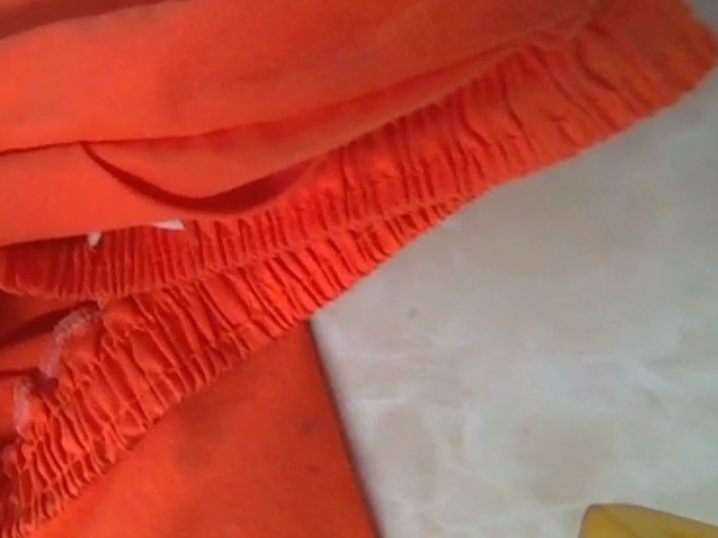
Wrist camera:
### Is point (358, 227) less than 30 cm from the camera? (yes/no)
Yes

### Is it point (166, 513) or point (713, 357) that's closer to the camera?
Point (713, 357)

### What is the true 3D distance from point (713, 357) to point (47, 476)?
~18.4 cm

